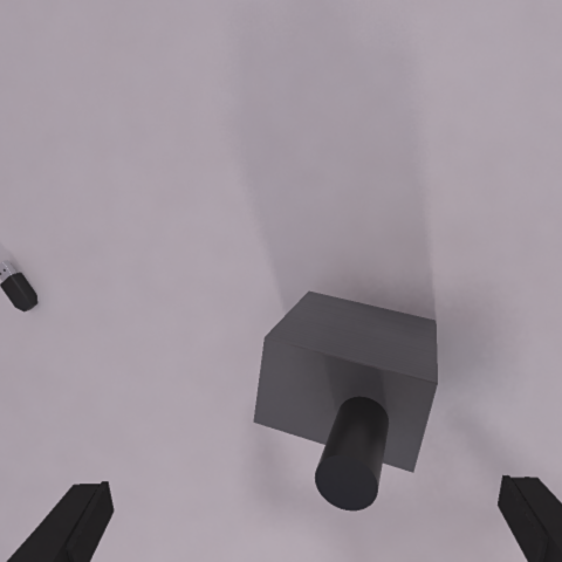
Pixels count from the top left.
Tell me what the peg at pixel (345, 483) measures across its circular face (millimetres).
22
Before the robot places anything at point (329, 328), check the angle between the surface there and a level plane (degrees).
90
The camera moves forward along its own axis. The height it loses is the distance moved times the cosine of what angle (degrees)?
24
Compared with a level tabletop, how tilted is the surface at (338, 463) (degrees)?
0
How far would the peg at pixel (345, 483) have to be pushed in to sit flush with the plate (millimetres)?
40
